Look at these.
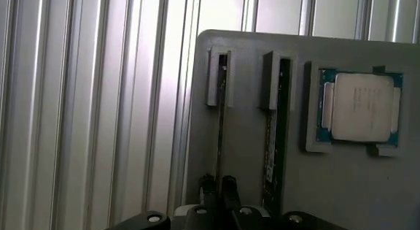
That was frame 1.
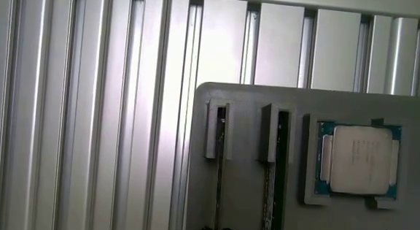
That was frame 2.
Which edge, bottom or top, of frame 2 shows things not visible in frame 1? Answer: top
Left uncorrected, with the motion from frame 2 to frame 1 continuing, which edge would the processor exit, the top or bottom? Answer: top
